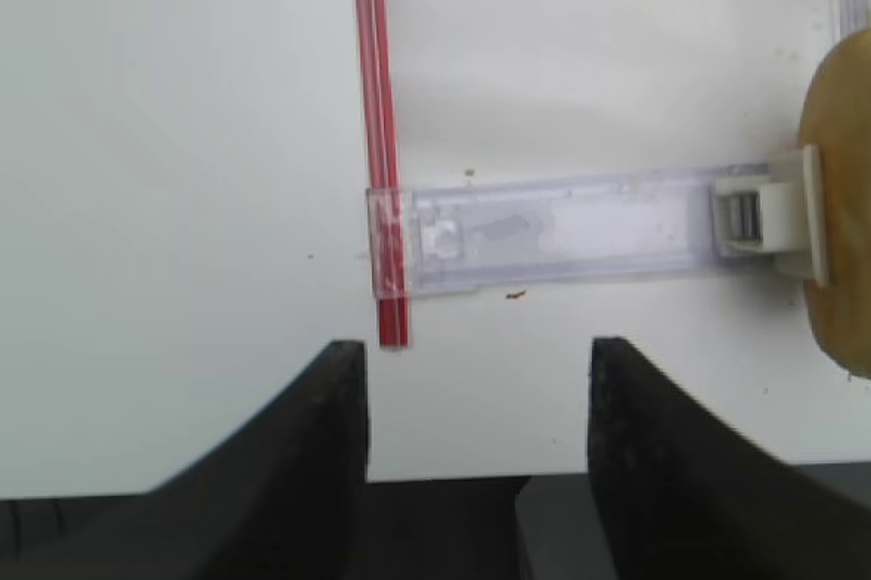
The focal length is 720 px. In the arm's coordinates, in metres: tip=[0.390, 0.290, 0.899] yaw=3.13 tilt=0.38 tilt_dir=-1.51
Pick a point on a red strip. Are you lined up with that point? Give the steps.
Red strip: at (388, 313)
Spot straight below the gripper: (485, 303)
Error right in the image: about -0.035 m
Error up in the image: about -0.003 m
Image right, in the arm's axes = (cos(yaw), sin(yaw)) = (cos(3.13), sin(3.13)) = (-1.000, 0.012)
Image up, in the arm's axes = (-sin(yaw), cos(yaw)) = (-0.012, -1.000)
Move = error right * image right + error up * image up = -0.035 * (-1.000, 0.012) + (-0.003) * (-0.012, -1.000) = (0.035, 0.003) m
Goal = tip + move = (0.390, 0.290) + (0.035, 0.003) = (0.425, 0.293) m
Length of the move = sqrt(0.035^2 + 0.003^2) = 0.035 m
Lined up (within 0.02 m)? 0.035 >= 0.02, so no
